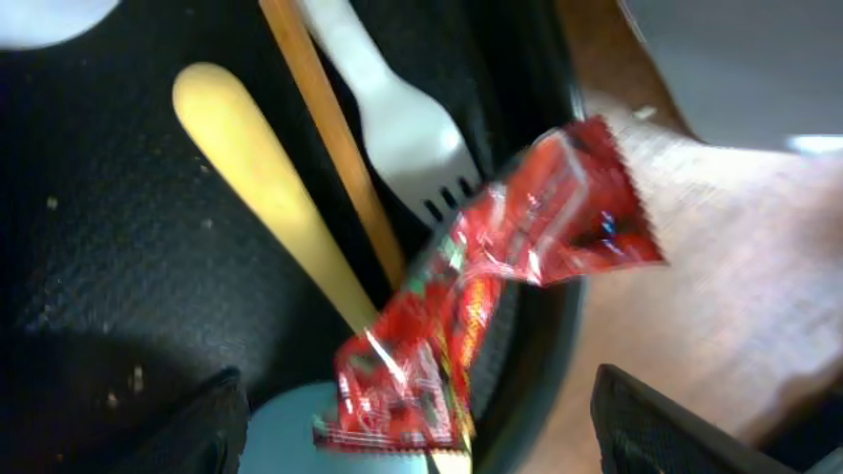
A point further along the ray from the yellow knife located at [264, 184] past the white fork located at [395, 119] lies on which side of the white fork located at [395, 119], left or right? right
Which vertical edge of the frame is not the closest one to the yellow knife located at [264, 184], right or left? right
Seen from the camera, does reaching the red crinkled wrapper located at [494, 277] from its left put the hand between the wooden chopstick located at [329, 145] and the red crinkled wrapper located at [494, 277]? yes
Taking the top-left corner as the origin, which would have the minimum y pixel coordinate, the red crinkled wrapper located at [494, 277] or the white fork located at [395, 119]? the white fork
